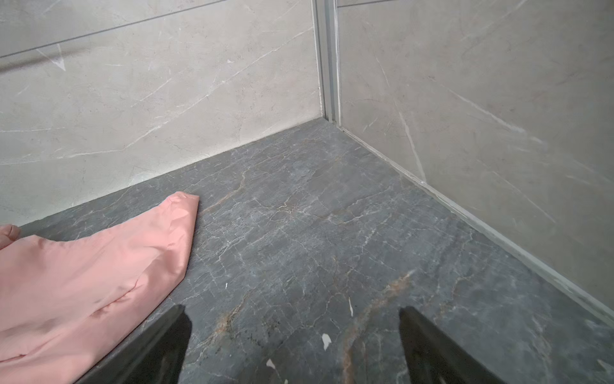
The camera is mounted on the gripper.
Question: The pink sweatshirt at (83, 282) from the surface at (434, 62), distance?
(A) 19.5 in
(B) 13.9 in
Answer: (A) 19.5 in

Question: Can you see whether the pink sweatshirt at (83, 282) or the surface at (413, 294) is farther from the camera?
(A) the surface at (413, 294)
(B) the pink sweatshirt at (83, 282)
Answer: (B) the pink sweatshirt at (83, 282)

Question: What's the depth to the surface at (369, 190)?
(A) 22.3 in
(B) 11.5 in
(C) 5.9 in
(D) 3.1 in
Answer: (B) 11.5 in

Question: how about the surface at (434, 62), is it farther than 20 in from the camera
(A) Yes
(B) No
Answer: (B) No

